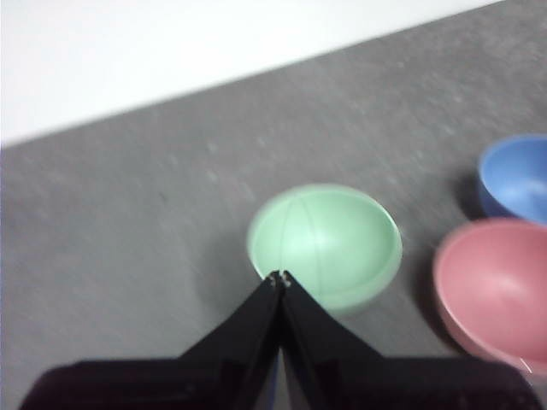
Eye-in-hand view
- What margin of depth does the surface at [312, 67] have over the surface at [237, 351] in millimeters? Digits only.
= 707
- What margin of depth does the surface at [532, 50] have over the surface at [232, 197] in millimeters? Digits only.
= 176
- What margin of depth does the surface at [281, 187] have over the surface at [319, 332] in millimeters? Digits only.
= 469
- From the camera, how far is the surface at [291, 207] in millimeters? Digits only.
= 446
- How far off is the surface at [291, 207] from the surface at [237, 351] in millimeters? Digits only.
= 367
